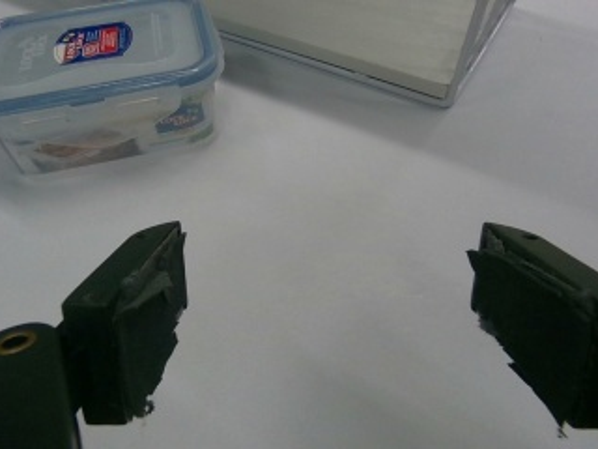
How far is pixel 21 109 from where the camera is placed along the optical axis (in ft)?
0.577

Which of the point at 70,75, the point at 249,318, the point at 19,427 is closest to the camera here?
the point at 19,427

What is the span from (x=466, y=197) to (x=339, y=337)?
3.88 inches

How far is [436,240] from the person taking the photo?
188 millimetres

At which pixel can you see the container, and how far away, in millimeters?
(90, 85), 184 millimeters

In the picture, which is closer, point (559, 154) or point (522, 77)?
point (559, 154)

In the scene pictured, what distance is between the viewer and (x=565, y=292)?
0.231 ft

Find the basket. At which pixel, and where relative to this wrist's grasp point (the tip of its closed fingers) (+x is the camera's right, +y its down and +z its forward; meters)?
(421,47), offset (0.071, -0.122, 0.148)

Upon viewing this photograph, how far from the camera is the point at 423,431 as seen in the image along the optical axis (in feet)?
0.462

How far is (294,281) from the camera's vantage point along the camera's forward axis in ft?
0.581

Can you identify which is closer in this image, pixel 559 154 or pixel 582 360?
pixel 582 360

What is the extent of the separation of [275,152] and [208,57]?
60 mm

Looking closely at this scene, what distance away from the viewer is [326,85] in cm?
26.3

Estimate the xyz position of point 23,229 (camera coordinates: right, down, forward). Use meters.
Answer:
(-0.137, 0.002, 0.198)

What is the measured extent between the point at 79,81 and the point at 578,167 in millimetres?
253

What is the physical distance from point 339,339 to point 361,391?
2.1 cm

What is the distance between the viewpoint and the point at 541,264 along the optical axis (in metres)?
0.078

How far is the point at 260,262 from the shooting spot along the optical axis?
0.183 meters

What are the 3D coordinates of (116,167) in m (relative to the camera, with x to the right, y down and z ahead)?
(-0.101, -0.032, 0.223)
